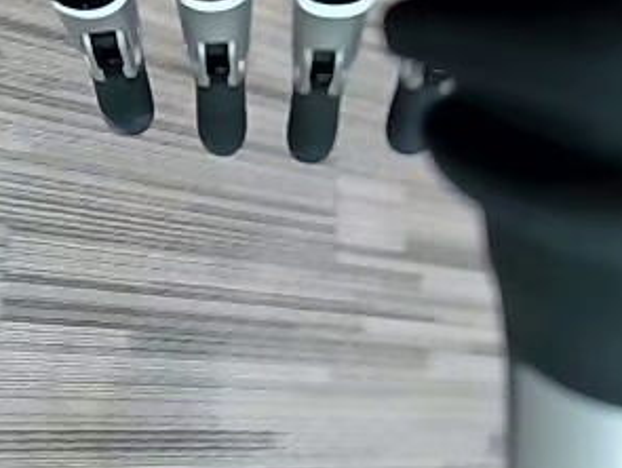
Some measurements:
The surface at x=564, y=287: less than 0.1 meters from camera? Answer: Yep
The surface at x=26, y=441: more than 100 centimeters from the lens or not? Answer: Nope
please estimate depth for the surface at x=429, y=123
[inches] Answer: Approx. 2.6 inches
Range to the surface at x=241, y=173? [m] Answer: Approx. 0.651 meters
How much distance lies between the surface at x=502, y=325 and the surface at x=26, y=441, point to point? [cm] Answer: Approx. 55.5 centimeters
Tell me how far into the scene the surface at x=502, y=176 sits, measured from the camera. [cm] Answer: Approx. 5.7 centimeters
